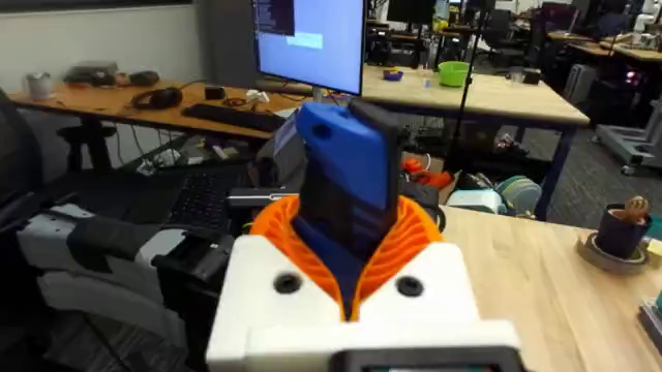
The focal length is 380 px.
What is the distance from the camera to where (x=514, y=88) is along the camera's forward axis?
2.512m

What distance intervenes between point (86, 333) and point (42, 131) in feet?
3.187

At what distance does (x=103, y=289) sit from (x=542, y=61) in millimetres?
5846

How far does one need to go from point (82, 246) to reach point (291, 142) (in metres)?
0.502

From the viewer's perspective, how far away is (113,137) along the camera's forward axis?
2.541 metres

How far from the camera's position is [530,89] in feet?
8.225

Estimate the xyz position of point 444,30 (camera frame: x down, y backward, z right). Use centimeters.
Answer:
(-152.6, -382.8, 110.4)

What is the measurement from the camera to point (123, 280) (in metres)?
0.399

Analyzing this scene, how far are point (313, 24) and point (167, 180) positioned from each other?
0.851m

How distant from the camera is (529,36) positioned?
5170 mm

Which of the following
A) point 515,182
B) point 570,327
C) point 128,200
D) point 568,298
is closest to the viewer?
point 570,327

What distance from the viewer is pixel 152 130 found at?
2855mm

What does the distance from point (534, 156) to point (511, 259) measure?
297.6 centimetres

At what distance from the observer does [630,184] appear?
3.031 m

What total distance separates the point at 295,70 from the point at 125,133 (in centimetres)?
165.9

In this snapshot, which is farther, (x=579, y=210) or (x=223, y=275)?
(x=579, y=210)

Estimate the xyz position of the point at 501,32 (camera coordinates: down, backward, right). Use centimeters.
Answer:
(-203.2, -516.4, 226.8)

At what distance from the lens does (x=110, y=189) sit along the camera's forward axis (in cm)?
154.6

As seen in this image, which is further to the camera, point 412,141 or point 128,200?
point 412,141

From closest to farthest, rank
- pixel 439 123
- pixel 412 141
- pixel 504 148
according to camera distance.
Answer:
pixel 504 148 → pixel 412 141 → pixel 439 123

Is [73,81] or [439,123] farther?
[439,123]

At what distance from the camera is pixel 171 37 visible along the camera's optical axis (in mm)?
2755

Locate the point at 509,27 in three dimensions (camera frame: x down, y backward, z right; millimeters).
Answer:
(-2096, -5145, 2373)
